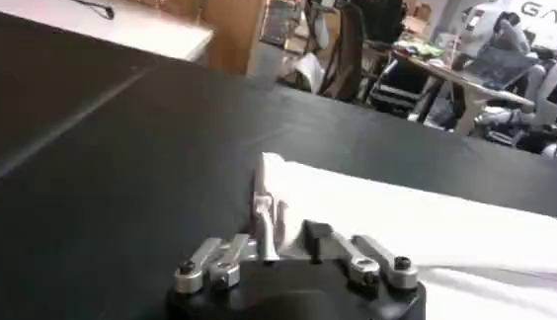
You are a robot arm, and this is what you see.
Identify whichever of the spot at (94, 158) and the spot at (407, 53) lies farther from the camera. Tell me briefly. The spot at (407, 53) is the farther one.
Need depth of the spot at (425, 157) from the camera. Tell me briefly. I'd say 45.3 cm.
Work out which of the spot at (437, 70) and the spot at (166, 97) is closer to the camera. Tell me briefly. The nearer one is the spot at (166, 97).
